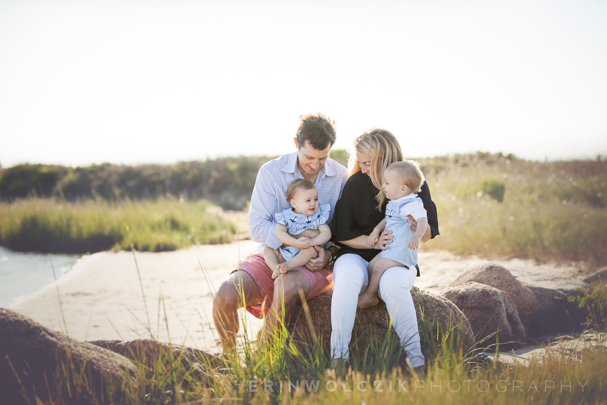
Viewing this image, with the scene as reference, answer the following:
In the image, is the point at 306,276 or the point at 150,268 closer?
the point at 306,276

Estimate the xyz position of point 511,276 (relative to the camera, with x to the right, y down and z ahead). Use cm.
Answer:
(234, 83, 409)

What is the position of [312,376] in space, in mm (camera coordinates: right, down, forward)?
(52, 1051, 2199)

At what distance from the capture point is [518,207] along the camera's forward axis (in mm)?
9148

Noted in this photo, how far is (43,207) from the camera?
11.4m

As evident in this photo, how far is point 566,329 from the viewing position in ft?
12.4

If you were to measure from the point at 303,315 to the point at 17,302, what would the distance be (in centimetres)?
525

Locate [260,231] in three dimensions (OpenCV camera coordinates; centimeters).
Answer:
(-38, 26, 321)

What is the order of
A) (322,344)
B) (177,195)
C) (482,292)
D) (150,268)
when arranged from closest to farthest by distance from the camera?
(322,344)
(482,292)
(150,268)
(177,195)

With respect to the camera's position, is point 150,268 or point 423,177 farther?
point 150,268

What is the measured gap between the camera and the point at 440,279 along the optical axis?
230 inches

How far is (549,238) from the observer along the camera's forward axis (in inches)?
280

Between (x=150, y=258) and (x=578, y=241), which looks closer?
(x=578, y=241)

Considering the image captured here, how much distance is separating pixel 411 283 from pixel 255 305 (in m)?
1.34

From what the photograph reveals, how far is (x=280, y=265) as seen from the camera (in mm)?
2865

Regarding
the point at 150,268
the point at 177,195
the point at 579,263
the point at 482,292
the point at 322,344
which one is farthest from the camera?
the point at 177,195

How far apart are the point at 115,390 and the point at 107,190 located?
69.5 feet

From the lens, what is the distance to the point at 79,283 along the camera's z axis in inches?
267

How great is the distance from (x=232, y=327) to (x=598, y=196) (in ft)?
37.2

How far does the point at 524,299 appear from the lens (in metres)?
3.99

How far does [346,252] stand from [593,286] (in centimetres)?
325

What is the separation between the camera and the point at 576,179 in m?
12.2

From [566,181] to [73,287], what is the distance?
13.9 metres
